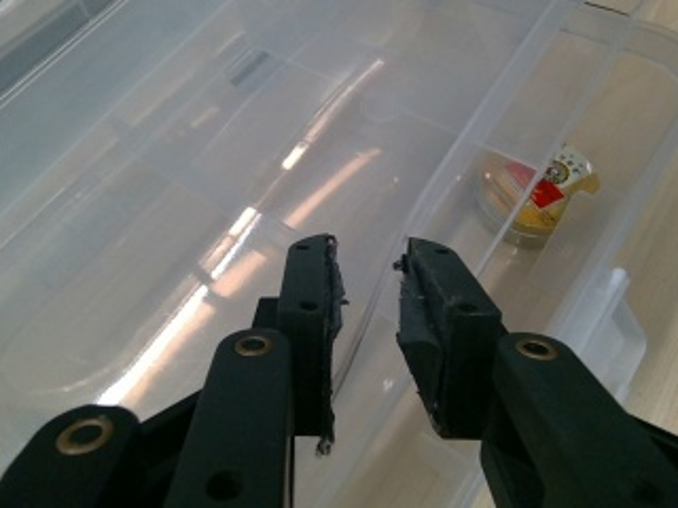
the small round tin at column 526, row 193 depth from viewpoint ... 27.6 centimeters
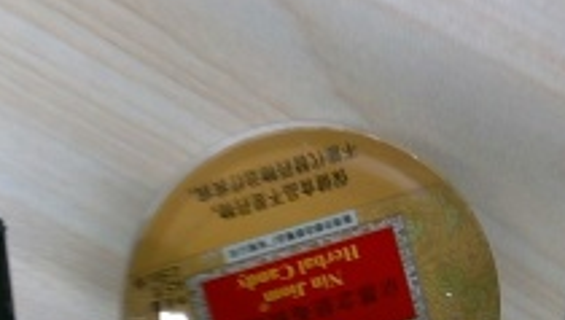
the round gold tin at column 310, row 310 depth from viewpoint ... 10.6 centimeters
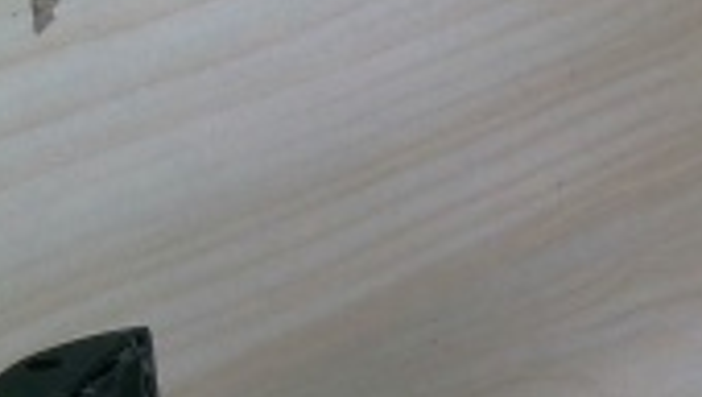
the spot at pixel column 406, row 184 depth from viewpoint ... 20.8 centimeters
